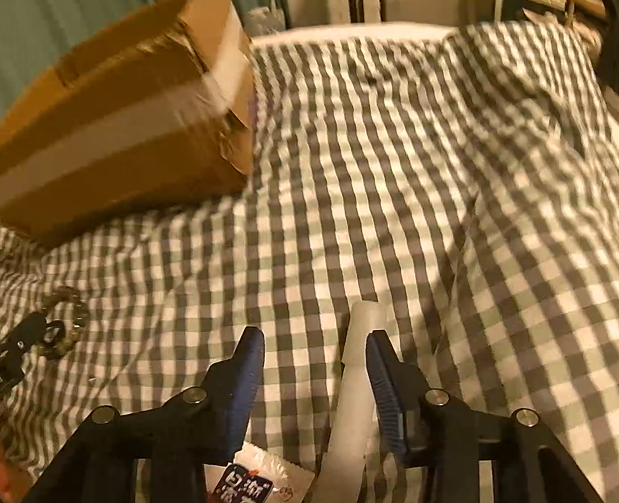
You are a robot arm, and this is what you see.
real distance the spot at (x=273, y=12) to the spot at (x=430, y=375) (centimetres): 169.1
real distance the spot at (x=245, y=451) to the spot at (x=337, y=296) (centimetres): 11.2
real distance the spot at (x=367, y=318) to the spot at (x=255, y=203) (centimetres): 12.6
range to the spot at (x=337, y=296) (centimetres): 19.6
